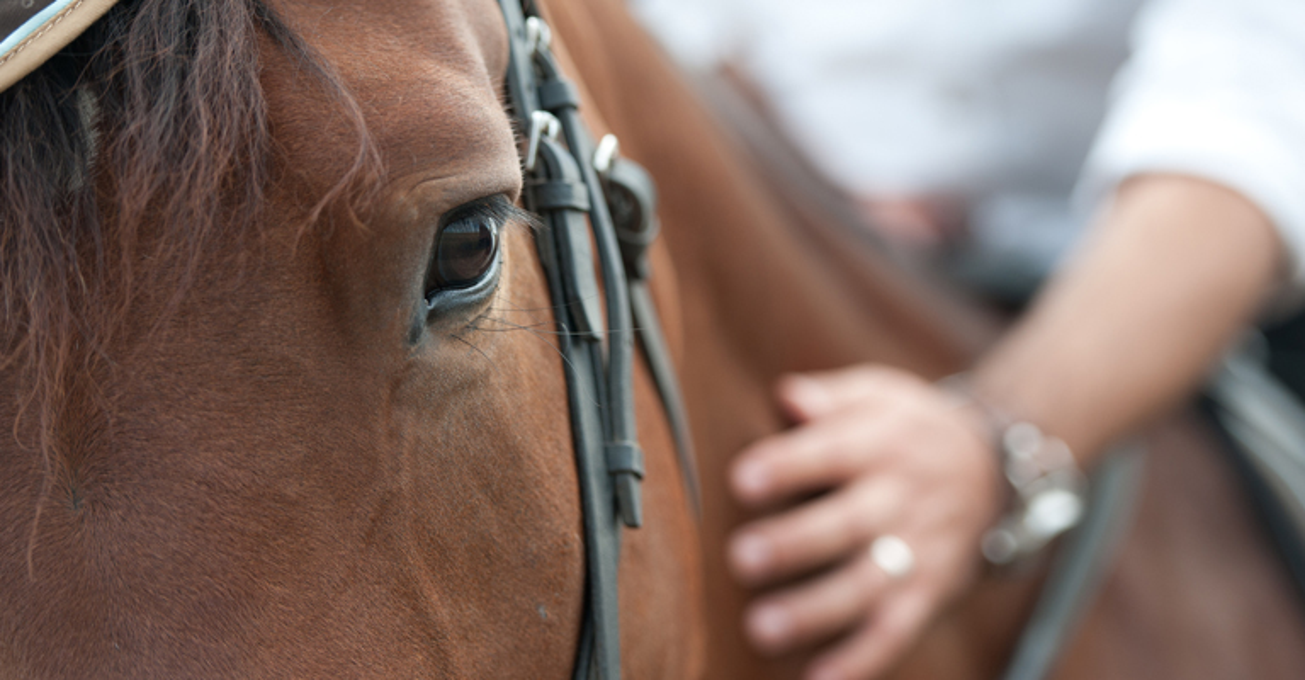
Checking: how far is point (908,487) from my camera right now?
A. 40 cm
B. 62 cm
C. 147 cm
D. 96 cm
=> A.
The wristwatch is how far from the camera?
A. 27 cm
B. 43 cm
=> B.
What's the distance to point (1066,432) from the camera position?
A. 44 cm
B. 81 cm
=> A.
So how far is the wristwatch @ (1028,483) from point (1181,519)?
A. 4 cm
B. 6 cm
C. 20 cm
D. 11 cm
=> D.
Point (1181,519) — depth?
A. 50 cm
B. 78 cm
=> A.
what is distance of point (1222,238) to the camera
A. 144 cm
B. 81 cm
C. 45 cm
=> C.
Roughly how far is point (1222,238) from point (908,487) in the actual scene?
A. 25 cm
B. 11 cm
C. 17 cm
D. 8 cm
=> C.
